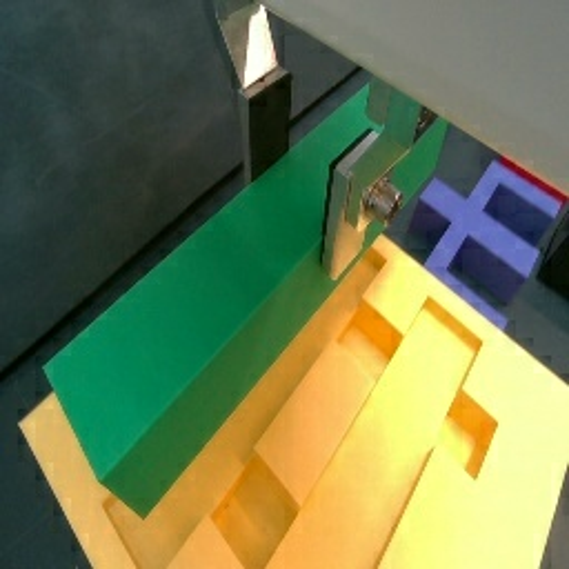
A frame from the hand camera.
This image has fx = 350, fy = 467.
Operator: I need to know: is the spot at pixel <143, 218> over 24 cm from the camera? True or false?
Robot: True.
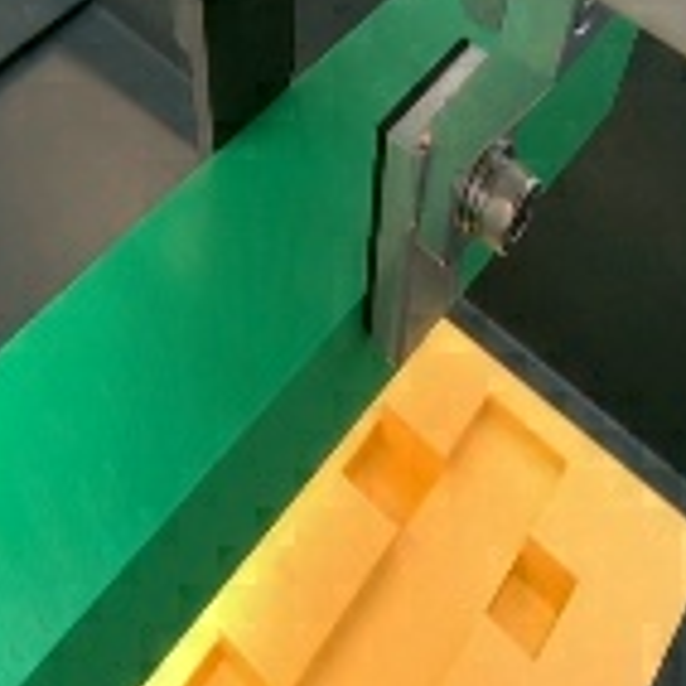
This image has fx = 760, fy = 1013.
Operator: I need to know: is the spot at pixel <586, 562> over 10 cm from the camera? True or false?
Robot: True.
